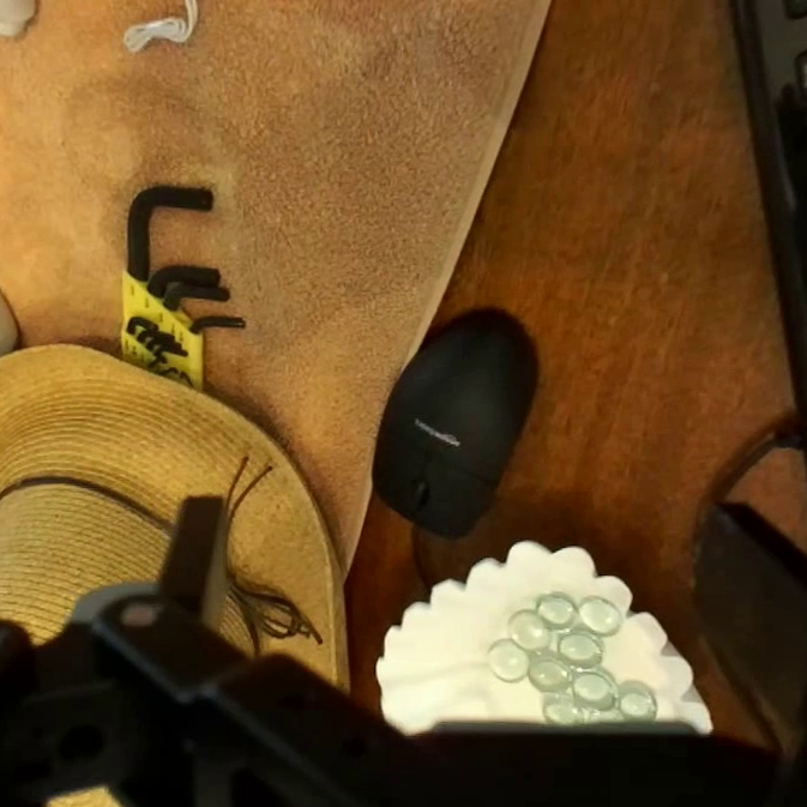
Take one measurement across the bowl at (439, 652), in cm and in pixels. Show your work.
Physical size ≈ 12.2 cm
Edge pixels: (384, 639), (667, 636)
Apparent size = √((667 − 384)² + (639 − 636)²) = 283 px
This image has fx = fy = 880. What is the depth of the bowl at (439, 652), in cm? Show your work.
Depth = focal length × physical size / apparent size = 880 × 12.2 / 283 = 37.9 cm
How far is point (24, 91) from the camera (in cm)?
48.3
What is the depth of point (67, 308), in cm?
50.9
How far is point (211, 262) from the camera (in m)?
0.449
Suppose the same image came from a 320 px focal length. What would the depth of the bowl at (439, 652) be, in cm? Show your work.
Depth = focal length × physical size / apparent size = 320 × 12.2 / 283 = 13.8 cm
